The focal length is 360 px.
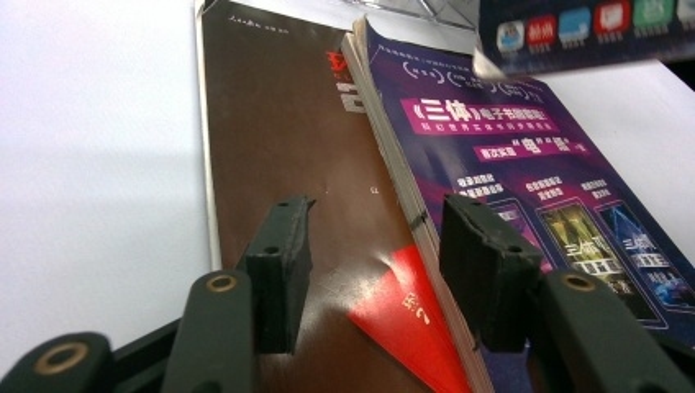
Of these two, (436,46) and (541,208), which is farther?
(436,46)

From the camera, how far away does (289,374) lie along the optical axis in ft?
0.273

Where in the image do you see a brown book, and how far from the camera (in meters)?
(279, 140), 0.143 meters

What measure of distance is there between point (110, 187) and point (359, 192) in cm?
8.5

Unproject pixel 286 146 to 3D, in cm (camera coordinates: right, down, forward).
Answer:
(-2.4, -2.0, 14.3)

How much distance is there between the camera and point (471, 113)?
19.4 cm

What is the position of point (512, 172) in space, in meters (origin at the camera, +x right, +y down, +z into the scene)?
(0.082, -0.012, 0.176)

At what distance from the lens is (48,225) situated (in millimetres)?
100

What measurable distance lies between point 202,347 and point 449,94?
0.600 ft

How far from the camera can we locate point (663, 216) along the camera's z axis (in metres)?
0.218

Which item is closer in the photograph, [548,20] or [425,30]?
[548,20]

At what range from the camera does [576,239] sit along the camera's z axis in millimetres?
163

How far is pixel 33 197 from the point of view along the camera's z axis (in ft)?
0.340

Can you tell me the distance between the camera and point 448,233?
92 mm

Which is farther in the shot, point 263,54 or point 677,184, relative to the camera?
point 677,184

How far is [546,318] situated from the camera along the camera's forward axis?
63mm

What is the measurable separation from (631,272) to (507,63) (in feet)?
0.399
